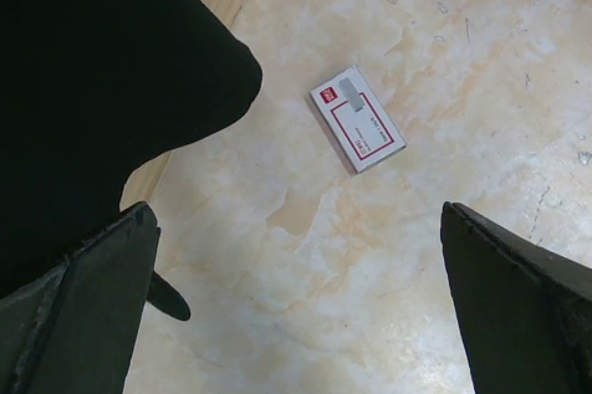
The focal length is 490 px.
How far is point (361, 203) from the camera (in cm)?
33.7
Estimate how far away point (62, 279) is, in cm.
9.2
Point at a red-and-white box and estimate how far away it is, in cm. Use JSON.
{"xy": [357, 118], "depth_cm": 33.8}
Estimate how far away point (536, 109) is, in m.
0.338
